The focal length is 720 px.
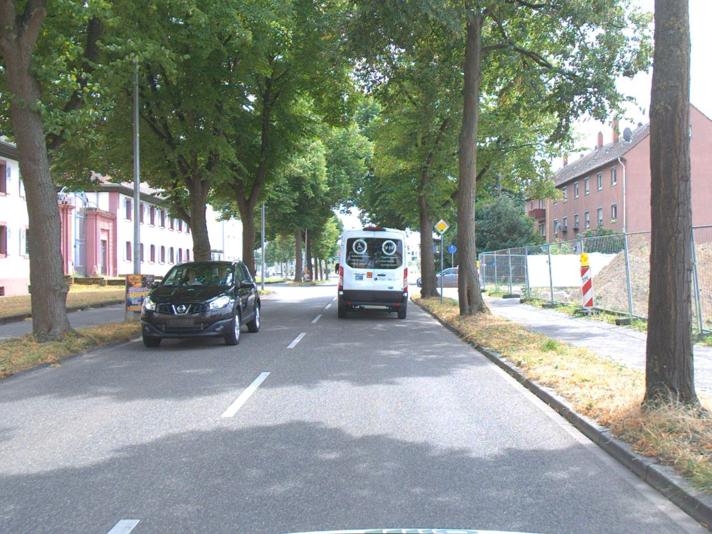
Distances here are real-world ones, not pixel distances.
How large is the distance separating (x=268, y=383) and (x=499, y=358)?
4.20 meters

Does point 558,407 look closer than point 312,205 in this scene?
Yes

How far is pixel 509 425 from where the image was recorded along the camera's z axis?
22.6 ft

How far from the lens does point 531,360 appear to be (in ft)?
32.5

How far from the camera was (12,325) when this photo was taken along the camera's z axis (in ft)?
60.4

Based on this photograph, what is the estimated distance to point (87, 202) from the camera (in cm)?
5305

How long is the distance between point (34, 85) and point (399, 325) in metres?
10.3

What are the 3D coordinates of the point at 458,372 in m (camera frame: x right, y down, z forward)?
(1.47, 1.46, 10.34)

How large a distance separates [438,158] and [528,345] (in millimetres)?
16580

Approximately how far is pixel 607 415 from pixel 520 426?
81 cm

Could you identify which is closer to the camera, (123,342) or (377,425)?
(377,425)

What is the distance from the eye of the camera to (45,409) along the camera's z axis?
7.89m

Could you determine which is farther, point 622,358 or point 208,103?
point 208,103

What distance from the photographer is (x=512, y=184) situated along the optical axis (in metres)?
31.9

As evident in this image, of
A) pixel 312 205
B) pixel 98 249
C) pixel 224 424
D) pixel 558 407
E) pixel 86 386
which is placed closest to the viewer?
pixel 224 424

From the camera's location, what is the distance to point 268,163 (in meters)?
35.3

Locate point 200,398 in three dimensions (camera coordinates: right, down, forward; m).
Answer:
(-1.79, 1.43, 8.35)

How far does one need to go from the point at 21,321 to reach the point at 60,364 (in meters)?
8.67

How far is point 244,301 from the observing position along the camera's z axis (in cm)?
1402

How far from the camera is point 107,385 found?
9513 millimetres

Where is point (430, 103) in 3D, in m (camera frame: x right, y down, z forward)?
(2.32, -4.82, 22.18)

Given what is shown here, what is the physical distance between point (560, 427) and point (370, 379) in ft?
11.0

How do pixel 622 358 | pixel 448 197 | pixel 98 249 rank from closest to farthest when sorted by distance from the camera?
pixel 622 358
pixel 448 197
pixel 98 249
